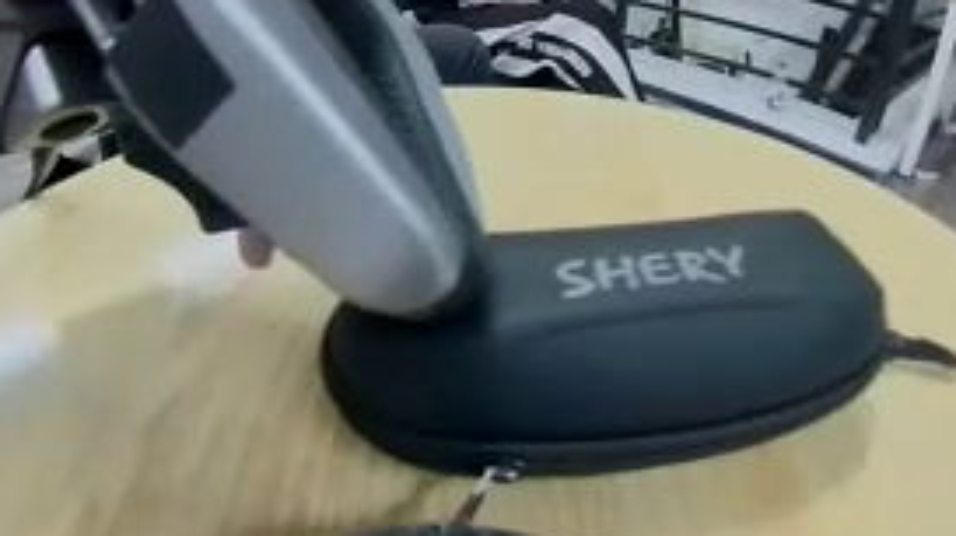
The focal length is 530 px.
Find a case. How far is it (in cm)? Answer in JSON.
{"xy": [646, 338], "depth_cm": 12.7}
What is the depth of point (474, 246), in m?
0.112
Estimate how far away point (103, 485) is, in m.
0.143
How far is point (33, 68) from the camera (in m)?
0.112
